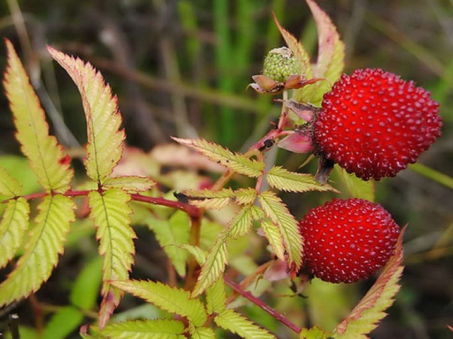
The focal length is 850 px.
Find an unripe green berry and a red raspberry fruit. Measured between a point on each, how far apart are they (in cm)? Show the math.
Unripe green berry: at (280, 64), depth ~ 16.3 cm
Red raspberry fruit: at (375, 123), depth ~ 15.4 cm
Offset in the image plane ~ 2.1 cm
Depth offset = 16.3 - 15.4 = 0.9 cm
Distance = sqrt(offset in the image plane**2 + depth offset**2) = sqrt(2.1**2 + 0.9**2) = 2.3 cm
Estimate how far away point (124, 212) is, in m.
0.156
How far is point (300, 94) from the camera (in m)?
0.172
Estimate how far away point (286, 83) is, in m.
0.162
